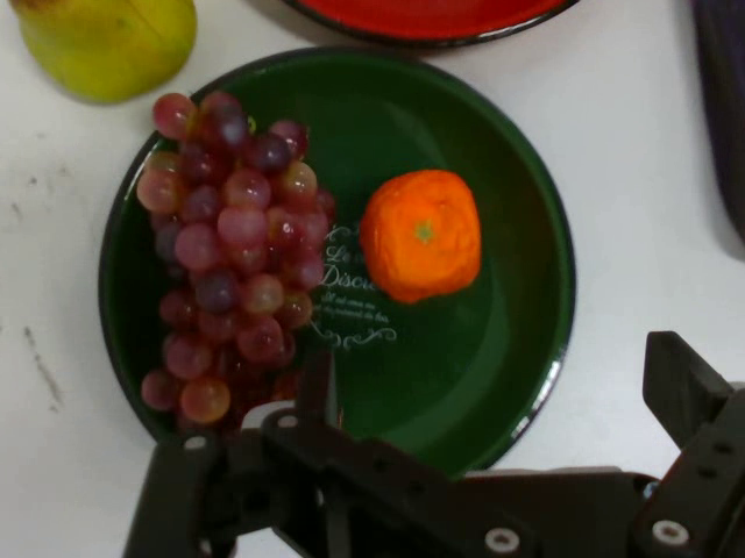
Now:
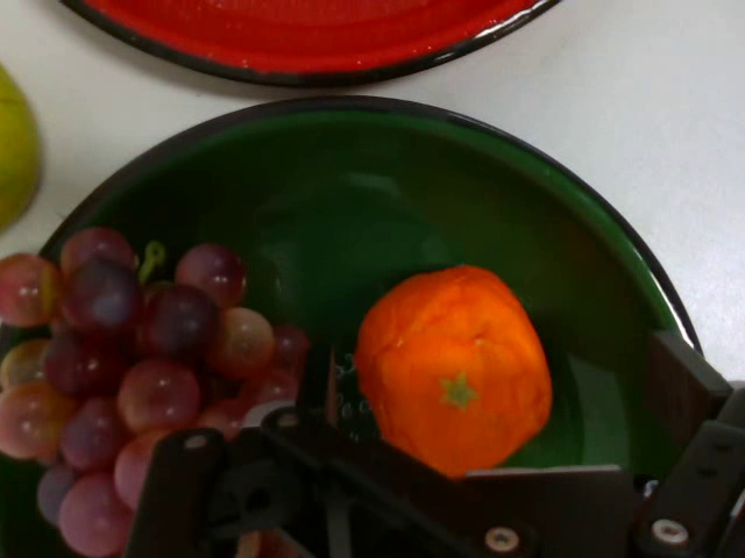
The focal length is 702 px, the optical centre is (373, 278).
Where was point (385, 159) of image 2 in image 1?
[409, 100]
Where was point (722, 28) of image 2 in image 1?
[633, 74]
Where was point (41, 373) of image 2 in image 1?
[172, 169]
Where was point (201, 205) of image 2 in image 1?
[287, 101]
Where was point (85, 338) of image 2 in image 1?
[208, 151]
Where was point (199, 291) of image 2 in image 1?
[282, 141]
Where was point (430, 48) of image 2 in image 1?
[449, 35]
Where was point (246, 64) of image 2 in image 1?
[338, 19]
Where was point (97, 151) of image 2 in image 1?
[223, 57]
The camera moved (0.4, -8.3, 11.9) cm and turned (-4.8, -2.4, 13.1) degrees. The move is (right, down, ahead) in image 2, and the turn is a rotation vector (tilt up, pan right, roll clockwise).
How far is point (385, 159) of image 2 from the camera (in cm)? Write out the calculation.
Match in image 1: (409, 100)
Lens distortion: small
With the camera's turn undone = (409, 100) rotated by (4.8, 2.4, -13.1) degrees = (390, 29)
Disparity in y = 29 - 159 = -130 px
Pixels from centre = 29 - 278 = -249 px
Depth = (focal length * move down - pixels from centre * move ahead) / disparity = (702 * (-8.3) - (-249) * 11.9) / (-130) = (-5826.6 - (-2963.1)) / (-130) = -2863.5 / (-130) = 22.0 cm
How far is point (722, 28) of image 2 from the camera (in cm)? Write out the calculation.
Match in image 1: (633, 74)
Lens distortion: small
With the camera's turn undone = (633, 74) rotated by (4.8, 2.4, -13.1) degrees = (613, -55)
Disparity in x = 613 - 722 = -109 px
Pixels from centre = 613 - 373 = 240 px
Depth = (focal length * move right - pixels from centre * move ahead) / disparity = (702 * 0.4 - 240 * 11.9) / (-109) = (280.8 - 2856) / (-109) = -2575.2 / (-109) = 23.6 cm
